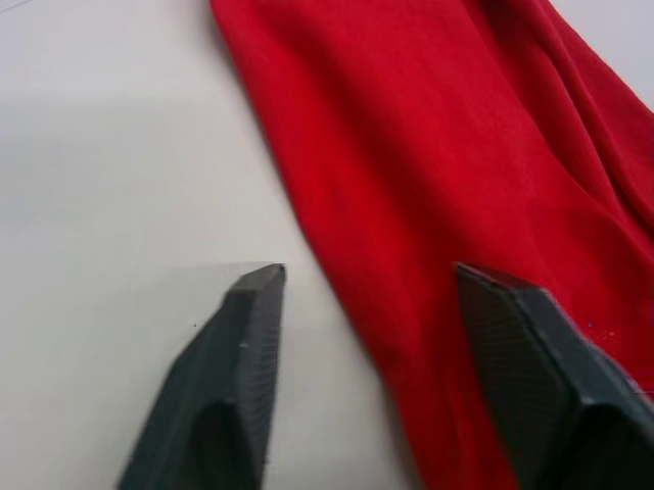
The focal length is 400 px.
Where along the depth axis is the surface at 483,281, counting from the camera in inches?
3.2 in
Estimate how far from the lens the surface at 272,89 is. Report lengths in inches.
4.4 in
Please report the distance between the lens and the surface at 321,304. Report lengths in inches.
3.9 in
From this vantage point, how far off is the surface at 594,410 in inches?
2.2 in
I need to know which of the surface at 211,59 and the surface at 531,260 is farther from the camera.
The surface at 211,59
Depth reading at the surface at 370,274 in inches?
3.8 in
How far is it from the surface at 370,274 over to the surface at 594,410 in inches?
2.0 in
